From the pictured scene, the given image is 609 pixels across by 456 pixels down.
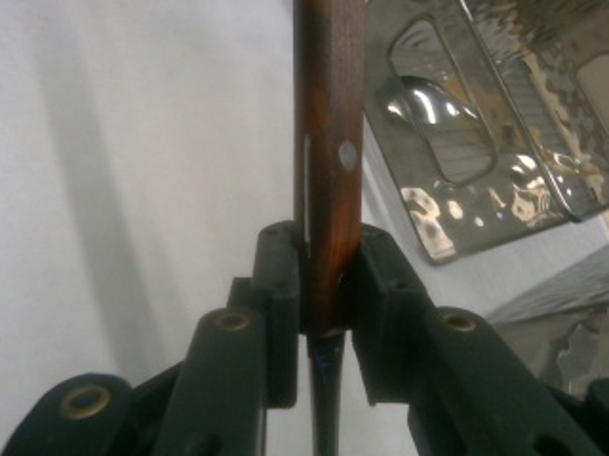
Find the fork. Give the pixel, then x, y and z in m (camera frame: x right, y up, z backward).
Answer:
[330,143], at (0.005, 0.016, -0.076)

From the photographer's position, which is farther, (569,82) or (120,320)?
(569,82)

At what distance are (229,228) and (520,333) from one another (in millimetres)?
141

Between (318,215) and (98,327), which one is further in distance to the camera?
(98,327)

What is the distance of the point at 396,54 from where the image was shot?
0.716 feet

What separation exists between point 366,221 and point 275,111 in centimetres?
7.4

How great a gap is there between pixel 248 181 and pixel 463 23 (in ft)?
0.39

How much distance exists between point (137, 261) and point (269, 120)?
9.8 cm

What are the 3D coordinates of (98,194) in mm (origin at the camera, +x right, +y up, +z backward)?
(-75, 12, -147)

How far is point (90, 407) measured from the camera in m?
0.05

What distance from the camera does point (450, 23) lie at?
0.19m

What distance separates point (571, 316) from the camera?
6.93 inches

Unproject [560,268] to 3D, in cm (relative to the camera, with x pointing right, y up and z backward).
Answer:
(18.6, -3.0, -31.0)

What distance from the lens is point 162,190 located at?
6.34 inches

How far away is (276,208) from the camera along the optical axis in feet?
0.62

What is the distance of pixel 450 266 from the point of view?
0.24m

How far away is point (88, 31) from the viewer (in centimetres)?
16.8

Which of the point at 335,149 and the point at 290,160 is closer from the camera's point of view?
the point at 335,149
